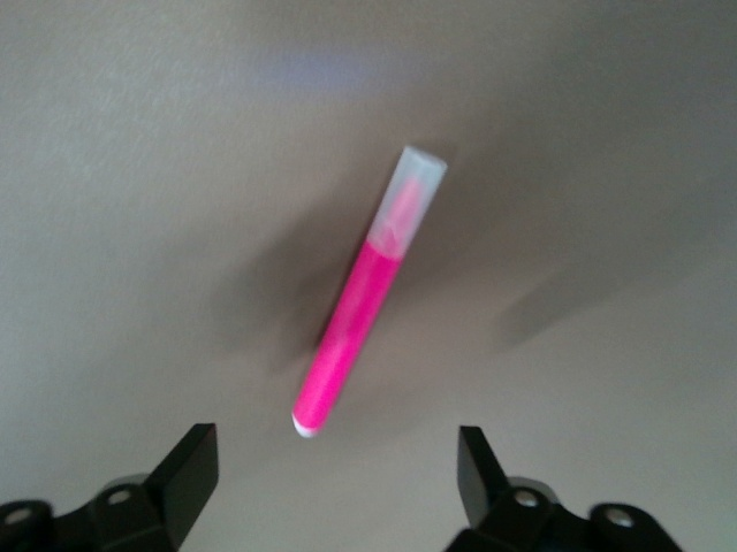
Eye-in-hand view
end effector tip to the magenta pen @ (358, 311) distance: 2 inches
